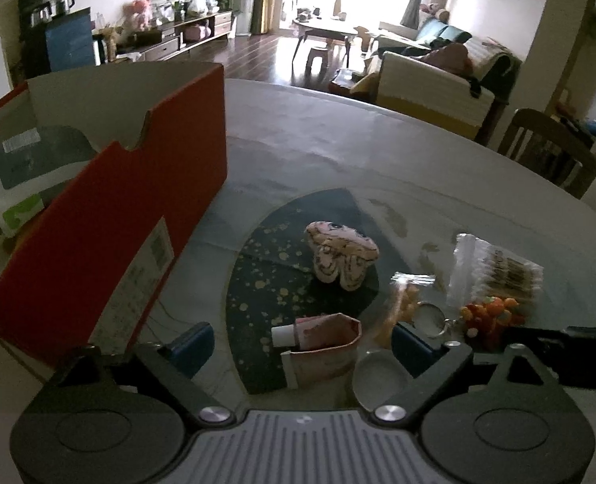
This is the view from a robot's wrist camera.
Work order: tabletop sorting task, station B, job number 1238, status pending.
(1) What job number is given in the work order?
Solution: The job number given in the work order is 1238.
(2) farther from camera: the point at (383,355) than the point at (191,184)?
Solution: nope
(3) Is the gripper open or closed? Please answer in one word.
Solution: Open
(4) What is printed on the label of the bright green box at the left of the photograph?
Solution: The box at the left is red rather than bright green, and the print on its label is not legible.
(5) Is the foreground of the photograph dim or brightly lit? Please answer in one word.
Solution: Dim
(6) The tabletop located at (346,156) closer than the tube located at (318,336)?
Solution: nope
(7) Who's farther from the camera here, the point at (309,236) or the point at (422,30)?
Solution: the point at (422,30)
